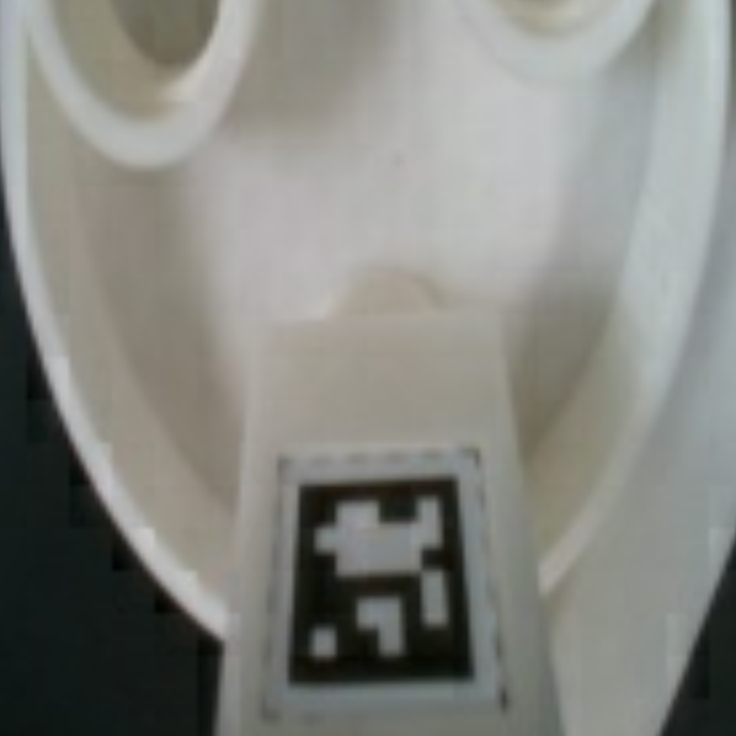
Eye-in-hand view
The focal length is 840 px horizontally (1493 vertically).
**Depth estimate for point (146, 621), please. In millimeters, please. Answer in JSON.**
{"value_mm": 165}

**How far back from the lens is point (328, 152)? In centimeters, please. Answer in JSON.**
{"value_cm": 15.1}

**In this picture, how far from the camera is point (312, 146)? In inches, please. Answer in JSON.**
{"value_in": 5.9}

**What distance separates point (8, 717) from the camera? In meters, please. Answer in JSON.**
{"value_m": 0.166}

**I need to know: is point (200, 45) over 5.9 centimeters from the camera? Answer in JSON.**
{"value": true}

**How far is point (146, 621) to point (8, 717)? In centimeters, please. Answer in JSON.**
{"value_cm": 3.1}

